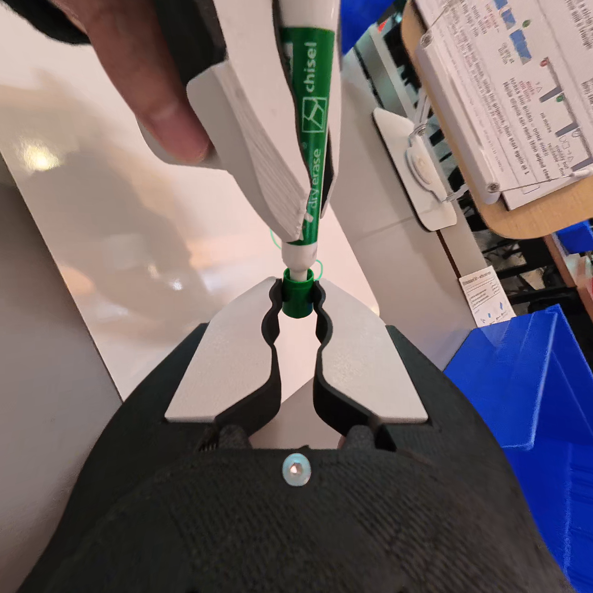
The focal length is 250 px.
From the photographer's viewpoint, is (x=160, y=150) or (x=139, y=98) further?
(x=160, y=150)

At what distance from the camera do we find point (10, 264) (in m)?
0.117

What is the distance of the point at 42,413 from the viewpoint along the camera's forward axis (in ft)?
0.362

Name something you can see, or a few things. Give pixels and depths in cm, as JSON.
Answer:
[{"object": "clipboard stand", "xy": [513, 96], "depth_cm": 28.3}, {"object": "marker", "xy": [316, 128], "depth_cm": 8.0}]

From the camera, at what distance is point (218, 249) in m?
0.181

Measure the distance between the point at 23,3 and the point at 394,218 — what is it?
0.355 metres

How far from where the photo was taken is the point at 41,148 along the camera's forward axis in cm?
13.6

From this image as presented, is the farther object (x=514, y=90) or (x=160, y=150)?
(x=514, y=90)

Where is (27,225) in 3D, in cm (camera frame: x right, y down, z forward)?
(-13.5, -3.5, 12.5)

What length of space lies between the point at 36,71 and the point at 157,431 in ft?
0.721

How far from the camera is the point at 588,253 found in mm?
2779

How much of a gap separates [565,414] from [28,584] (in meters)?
0.535

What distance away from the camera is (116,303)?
0.137 meters

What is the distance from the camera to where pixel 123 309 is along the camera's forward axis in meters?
0.138

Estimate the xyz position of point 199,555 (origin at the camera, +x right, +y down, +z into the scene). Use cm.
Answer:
(-1.5, 4.1, 4.0)

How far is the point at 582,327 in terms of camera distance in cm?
132.3

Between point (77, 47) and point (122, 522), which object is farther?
point (77, 47)

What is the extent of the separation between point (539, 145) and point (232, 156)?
38.4 cm
